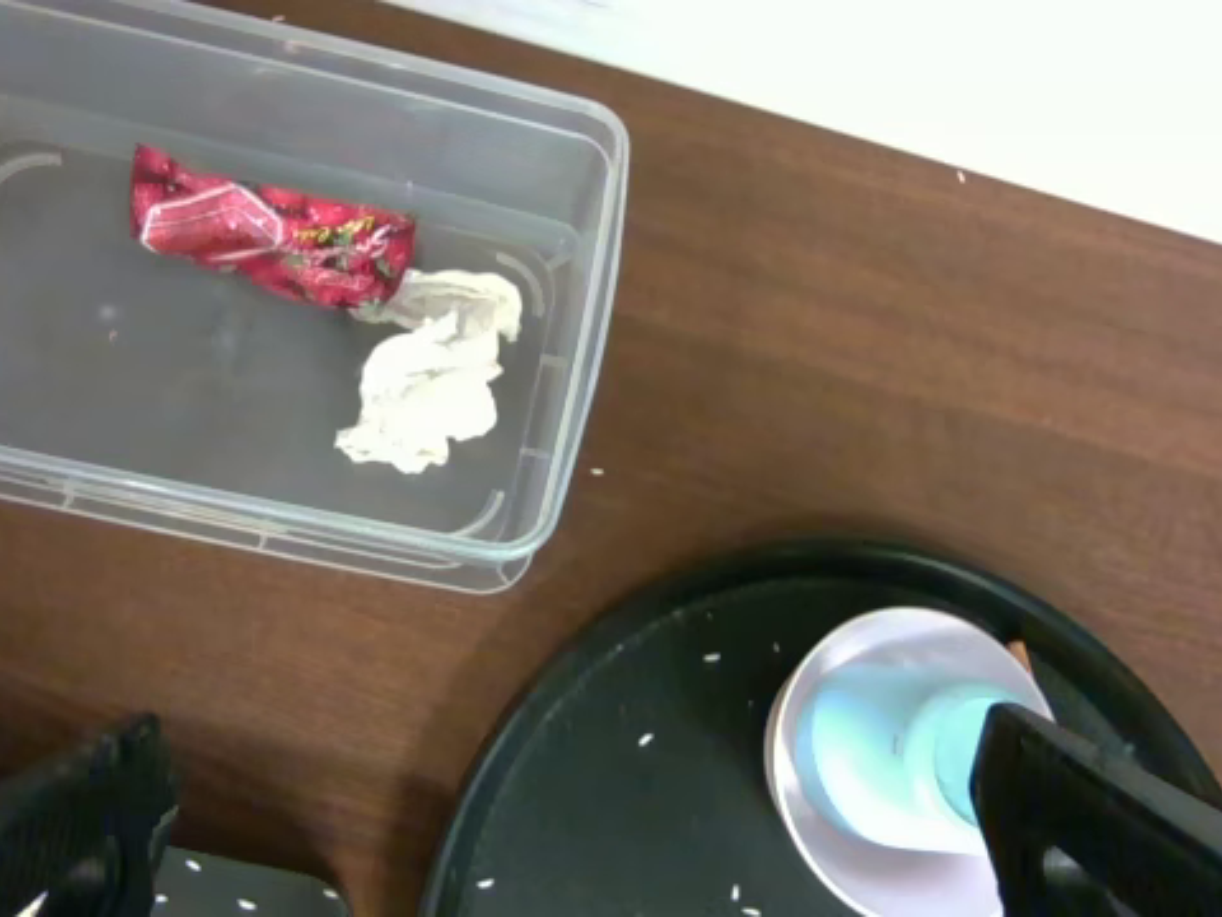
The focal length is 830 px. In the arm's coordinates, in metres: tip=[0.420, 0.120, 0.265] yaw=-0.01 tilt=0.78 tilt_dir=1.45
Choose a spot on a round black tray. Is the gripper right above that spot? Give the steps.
Round black tray: pixel (614, 818)
Spot straight below the gripper: (511, 737)
Error right in the picture ≈ 0.044 m
Error up in the picture ≈ -0.033 m
Picture right, in the arm's axes = (cos(yaw), sin(yaw)) = (cos(-0.01), sin(-0.01)) = (1.000, -0.010)
Picture up, in the arm's axes = (-sin(yaw), cos(yaw)) = (0.010, 1.000)
Move = error right × picture right + error up × picture up = 0.044 × (1.000, -0.010) + (-0.033) × (0.010, 1.000) = (0.044, -0.033) m
New position = tip + move = (0.420, 0.120) + (0.044, -0.033) = (0.464, 0.087) m
Distance to move = √(0.044² + (-0.033)²) = 0.055 m
Lined up (within 0.02 m)? 0.055 ≥ 0.02, so no
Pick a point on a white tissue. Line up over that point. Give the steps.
White tissue: pixel (434, 365)
Spot straight below the gripper: (511, 737)
Error right in the picture ≈ -0.041 m
Error up in the picture ≈ 0.155 m
Picture right, in the arm's axes = (cos(yaw), sin(yaw)) = (cos(-0.01), sin(-0.01)) = (1.000, -0.010)
Picture up, in the arm's axes = (-sin(yaw), cos(yaw)) = (0.010, 1.000)
Move = error right × picture right + error up × picture up = -0.041 × (1.000, -0.010) + 0.155 × (0.010, 1.000) = (-0.039, 0.155) m
New position = tip + move = (0.420, 0.120) + (-0.039, 0.155) = (0.381, 0.275) m
Distance to move = √((-0.039)² + 0.155²) = 0.160 m
Lined up before moving (within 0.02 m)? 0.160 ≥ 0.02, so no
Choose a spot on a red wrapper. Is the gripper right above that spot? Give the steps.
Red wrapper: pixel (327, 250)
Spot straight below the gripper: (511, 737)
Error right in the picture ≈ -0.093 m
Error up in the picture ≈ 0.212 m
Picture right, in the arm's axes = (cos(yaw), sin(yaw)) = (cos(-0.01), sin(-0.01)) = (1.000, -0.010)
Picture up, in the arm's axes = (-sin(yaw), cos(yaw)) = (0.010, 1.000)
Move = error right × picture right + error up × picture up = -0.093 × (1.000, -0.010) + 0.212 × (0.010, 1.000) = (-0.091, 0.213) m
New position = tip + move = (0.420, 0.120) + (-0.091, 0.213) = (0.329, 0.333) m
Distance to move = √((-0.091)² + 0.213²) = 0.232 m
Lined up (within 0.02 m)? 0.232 ≥ 0.02, so no
